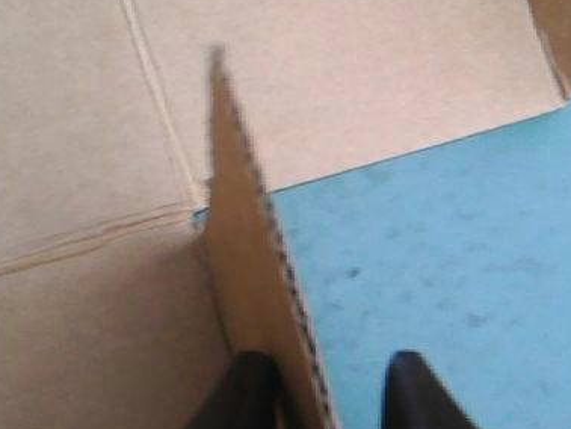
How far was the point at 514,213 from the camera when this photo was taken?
194mm

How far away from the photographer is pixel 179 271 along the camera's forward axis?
0.173 meters

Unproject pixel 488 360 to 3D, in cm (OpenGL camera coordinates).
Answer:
(5.1, -3.7, -18.7)

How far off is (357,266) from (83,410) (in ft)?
0.231

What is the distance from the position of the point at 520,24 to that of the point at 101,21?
0.364ft

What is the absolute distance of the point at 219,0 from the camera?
18.6 centimetres

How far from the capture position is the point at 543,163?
198mm

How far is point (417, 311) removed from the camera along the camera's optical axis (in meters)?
0.185

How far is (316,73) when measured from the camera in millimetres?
189

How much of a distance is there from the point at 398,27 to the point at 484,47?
0.082ft

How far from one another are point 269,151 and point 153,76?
3.3 centimetres

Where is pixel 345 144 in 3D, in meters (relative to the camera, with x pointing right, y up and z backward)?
(0.015, 0.018, -0.187)

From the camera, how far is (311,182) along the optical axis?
184 mm

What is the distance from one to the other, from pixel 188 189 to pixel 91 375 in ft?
0.153

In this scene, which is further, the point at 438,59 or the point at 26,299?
the point at 438,59

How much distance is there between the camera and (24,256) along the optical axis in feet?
0.549

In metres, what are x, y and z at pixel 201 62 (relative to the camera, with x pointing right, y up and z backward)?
(-0.020, 0.037, -0.183)

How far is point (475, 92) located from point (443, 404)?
11.8 centimetres

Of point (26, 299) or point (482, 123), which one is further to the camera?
point (482, 123)

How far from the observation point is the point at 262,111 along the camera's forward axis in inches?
7.25
